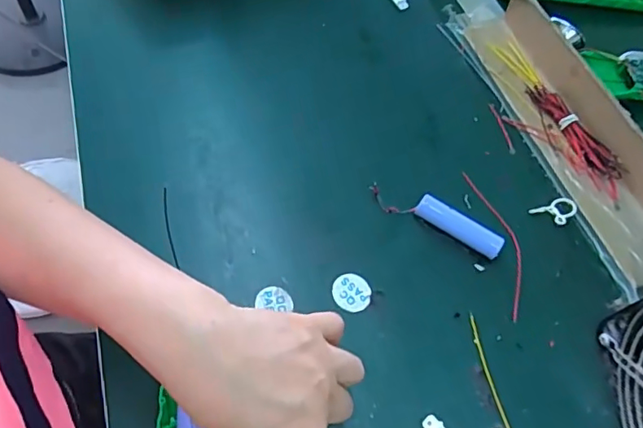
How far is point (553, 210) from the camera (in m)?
0.416
